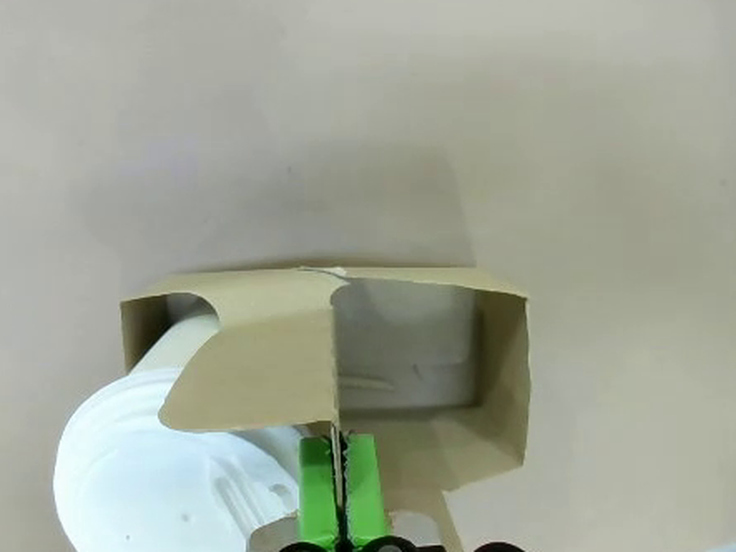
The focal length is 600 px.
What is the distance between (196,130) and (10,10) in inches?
5.86

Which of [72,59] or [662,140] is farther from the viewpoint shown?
[662,140]

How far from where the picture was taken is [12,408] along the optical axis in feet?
1.072

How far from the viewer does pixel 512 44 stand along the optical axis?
1.092 ft

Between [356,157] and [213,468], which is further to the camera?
[356,157]

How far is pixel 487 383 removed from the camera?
1.131 ft

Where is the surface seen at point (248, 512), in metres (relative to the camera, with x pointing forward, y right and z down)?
(0.155, -0.032, 0.065)

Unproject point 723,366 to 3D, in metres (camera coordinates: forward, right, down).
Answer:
(0.371, 0.252, 0.057)

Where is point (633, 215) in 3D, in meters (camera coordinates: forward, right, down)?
(0.351, 0.166, -0.040)

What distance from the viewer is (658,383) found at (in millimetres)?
366

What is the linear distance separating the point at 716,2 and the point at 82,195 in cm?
43.5

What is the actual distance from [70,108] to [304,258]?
0.164 meters

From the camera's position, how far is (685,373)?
368 mm

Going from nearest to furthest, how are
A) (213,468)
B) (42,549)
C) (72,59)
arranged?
(213,468), (72,59), (42,549)

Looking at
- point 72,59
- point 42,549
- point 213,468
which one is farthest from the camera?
point 42,549

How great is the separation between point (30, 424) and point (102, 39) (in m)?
0.242

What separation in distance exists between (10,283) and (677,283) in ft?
1.373

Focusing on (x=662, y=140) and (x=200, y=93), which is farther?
(x=662, y=140)

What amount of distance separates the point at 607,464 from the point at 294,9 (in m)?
0.344

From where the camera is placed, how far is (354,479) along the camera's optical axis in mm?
128

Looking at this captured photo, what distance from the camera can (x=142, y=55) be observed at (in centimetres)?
31.3

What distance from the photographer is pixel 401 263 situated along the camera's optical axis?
1.118 feet

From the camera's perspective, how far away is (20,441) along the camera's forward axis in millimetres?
329
